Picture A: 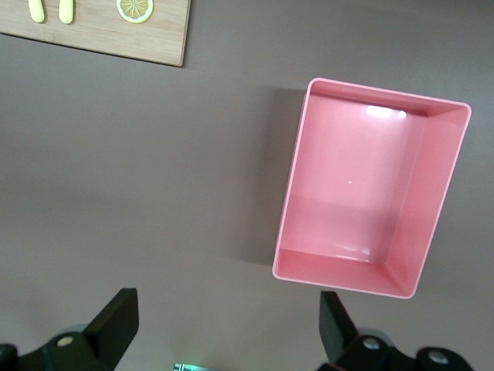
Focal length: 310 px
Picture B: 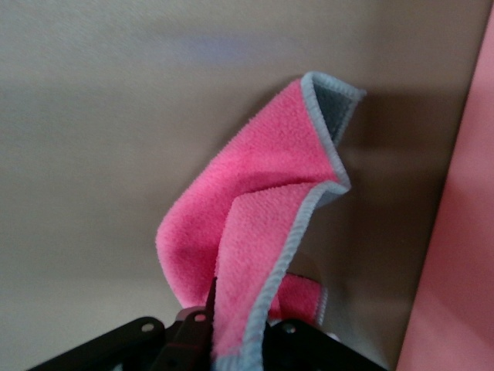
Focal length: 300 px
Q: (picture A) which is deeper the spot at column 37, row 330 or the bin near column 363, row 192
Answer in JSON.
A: {"estimate": "spot at column 37, row 330"}
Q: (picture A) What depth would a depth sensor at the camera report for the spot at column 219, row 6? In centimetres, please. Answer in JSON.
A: {"estimate_cm": 51.7}
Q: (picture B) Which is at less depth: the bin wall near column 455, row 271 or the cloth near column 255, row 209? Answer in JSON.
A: {"estimate": "cloth"}
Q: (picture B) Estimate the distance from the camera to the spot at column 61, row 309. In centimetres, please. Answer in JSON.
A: {"estimate_cm": 21.0}
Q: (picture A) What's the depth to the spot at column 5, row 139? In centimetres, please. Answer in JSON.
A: {"estimate_cm": 58.0}
